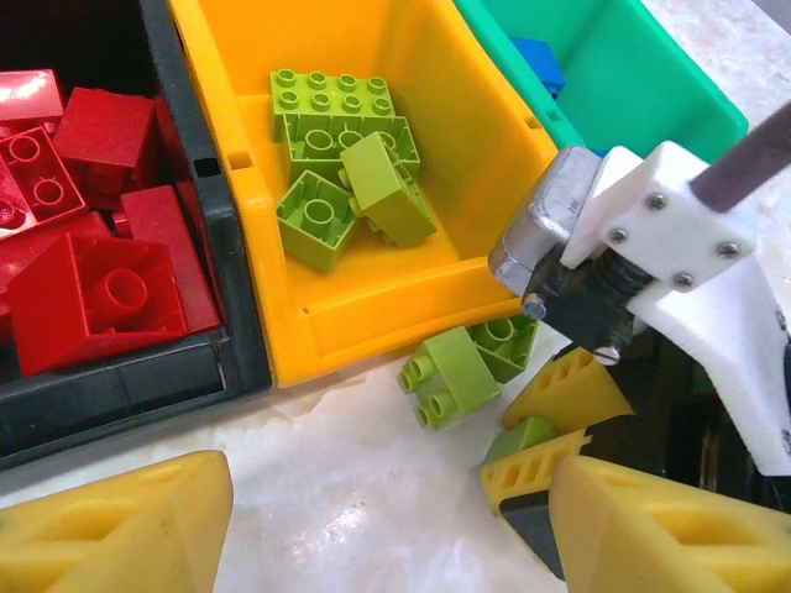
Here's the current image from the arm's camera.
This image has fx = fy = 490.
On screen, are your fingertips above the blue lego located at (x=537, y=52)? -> no
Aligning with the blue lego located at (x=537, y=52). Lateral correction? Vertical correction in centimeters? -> 8.8 centimetres right, 7.9 centimetres up
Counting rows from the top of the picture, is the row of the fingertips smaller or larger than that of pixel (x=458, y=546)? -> smaller
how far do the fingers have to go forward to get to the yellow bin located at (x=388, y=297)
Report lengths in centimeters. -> approx. 9.1 centimetres
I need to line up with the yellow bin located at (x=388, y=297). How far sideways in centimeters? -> 0.1 centimetres left
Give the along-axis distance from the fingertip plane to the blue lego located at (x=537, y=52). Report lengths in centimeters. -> approx. 25.9 centimetres
